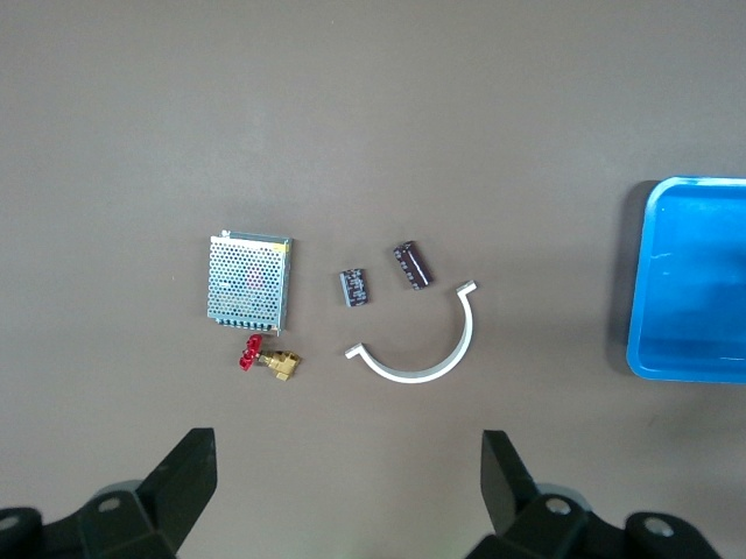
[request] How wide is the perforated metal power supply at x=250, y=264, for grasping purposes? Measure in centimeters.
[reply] About 10.5 cm
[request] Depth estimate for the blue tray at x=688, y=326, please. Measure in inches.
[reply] About 24.0 in
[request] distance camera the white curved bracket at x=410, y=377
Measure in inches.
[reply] About 24.4 in
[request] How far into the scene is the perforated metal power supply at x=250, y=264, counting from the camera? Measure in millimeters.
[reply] About 588 mm
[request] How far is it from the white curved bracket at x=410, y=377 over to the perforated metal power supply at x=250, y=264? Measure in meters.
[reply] About 0.264 m
